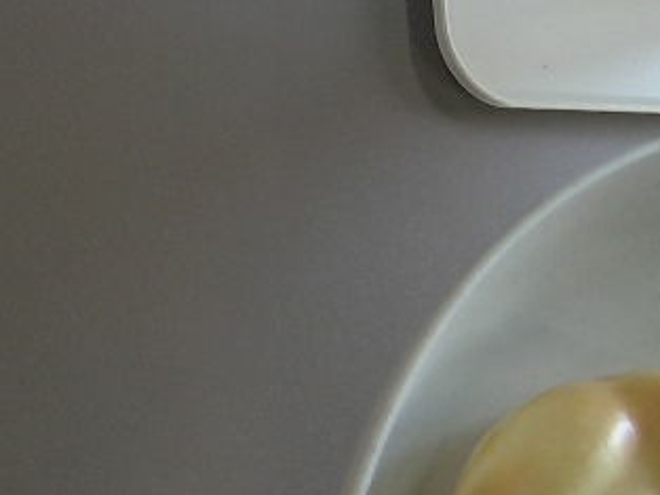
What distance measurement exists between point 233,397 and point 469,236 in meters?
0.12

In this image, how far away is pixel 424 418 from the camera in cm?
16.9

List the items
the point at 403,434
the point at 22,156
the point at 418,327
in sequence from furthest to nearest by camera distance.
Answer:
the point at 418,327 → the point at 22,156 → the point at 403,434

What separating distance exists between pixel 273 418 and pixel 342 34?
0.15m

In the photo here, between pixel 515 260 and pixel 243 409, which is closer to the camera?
pixel 515 260

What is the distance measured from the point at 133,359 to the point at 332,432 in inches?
3.29

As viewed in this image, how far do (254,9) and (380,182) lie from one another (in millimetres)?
86

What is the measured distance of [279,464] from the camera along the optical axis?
0.36 m

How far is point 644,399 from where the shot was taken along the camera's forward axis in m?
0.19

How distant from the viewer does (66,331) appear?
1.075 feet

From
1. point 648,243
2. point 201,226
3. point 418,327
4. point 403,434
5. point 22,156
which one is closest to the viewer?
point 403,434

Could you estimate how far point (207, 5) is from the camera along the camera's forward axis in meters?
0.36

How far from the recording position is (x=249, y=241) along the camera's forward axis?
366 millimetres

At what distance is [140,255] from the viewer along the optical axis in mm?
343

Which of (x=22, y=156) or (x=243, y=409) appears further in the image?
(x=243, y=409)

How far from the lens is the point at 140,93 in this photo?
0.35m

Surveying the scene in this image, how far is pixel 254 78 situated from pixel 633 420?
0.23m

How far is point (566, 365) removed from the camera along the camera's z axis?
0.19m

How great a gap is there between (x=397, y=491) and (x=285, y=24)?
0.826ft

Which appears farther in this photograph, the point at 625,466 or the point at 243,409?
the point at 243,409

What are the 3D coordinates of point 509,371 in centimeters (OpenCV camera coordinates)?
(3.2, 2.2, 18.1)

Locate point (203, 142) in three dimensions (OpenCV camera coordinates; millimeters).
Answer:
(-47, -39, 359)

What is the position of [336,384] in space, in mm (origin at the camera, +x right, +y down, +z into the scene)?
(2, 52, 379)
